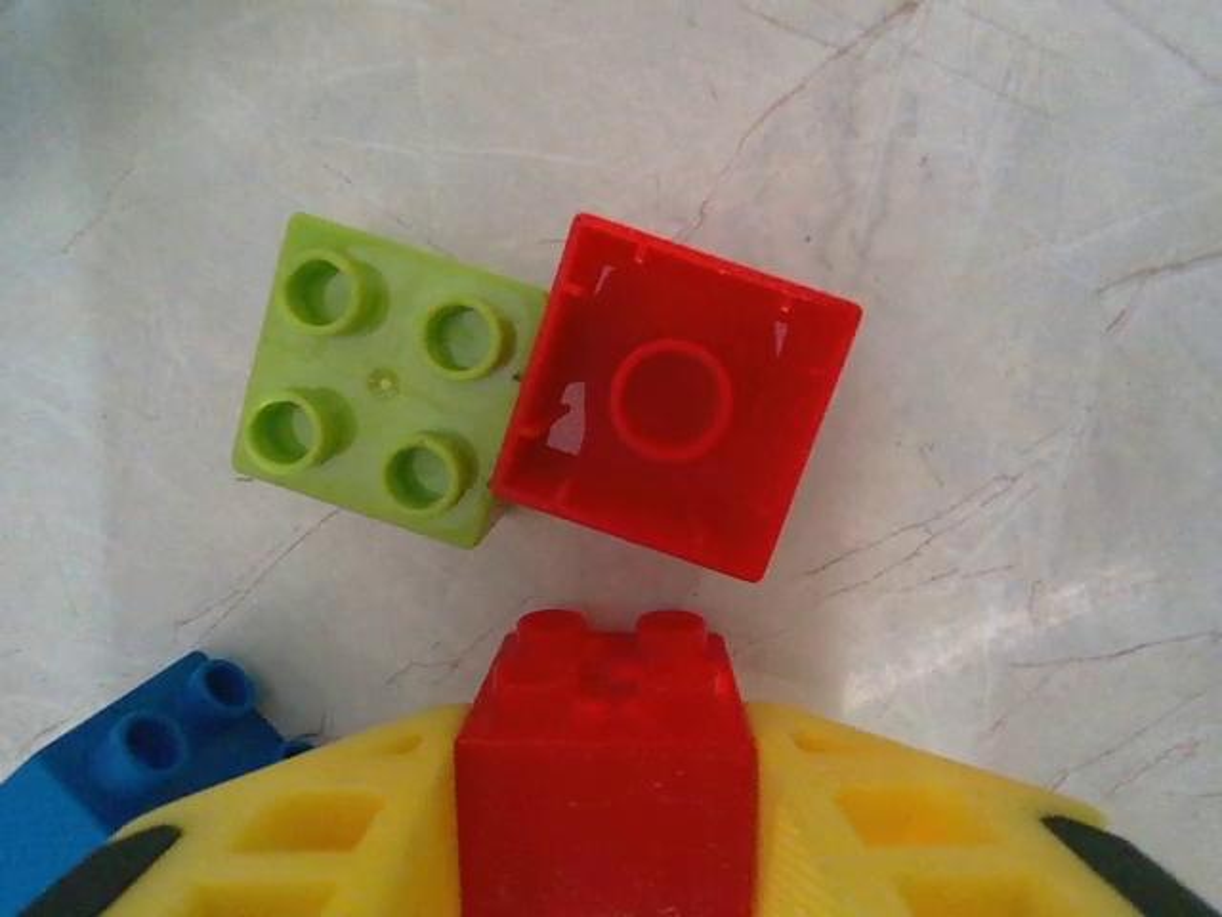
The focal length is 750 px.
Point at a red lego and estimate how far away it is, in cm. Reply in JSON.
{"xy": [684, 367], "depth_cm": 8.1}
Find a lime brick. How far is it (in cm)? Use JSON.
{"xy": [392, 354], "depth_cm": 8.4}
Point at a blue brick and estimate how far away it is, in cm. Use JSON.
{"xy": [184, 734], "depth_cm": 9.3}
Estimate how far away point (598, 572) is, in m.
0.11
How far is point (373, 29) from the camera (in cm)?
9.9
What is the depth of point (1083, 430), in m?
0.10
